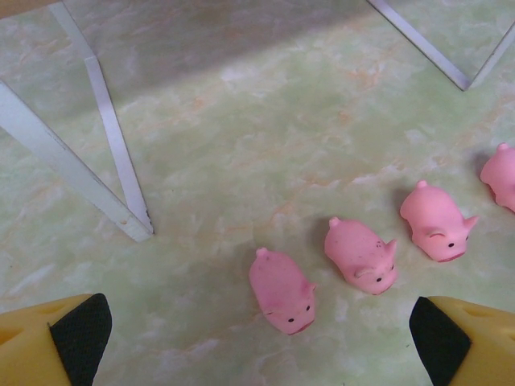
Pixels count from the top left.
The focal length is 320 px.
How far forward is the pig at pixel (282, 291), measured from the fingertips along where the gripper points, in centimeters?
5.5 cm

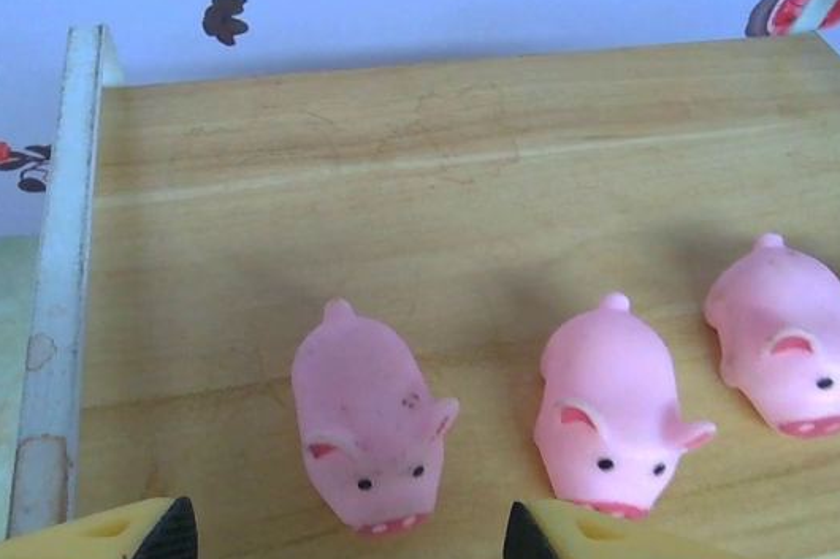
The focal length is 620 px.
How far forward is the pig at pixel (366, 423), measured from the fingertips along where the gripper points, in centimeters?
2.9 cm

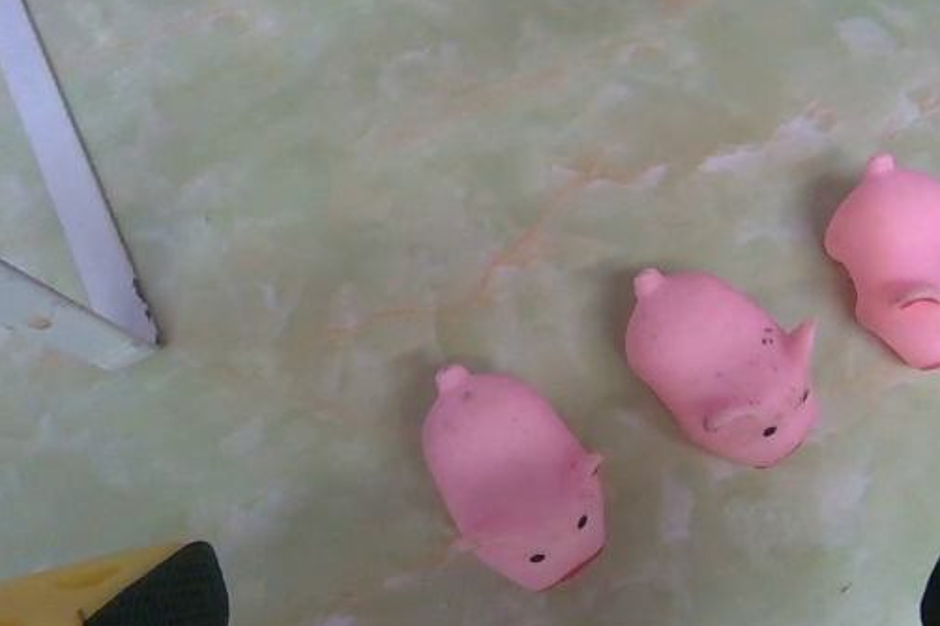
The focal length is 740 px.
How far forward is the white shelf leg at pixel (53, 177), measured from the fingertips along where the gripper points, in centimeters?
11.6 cm

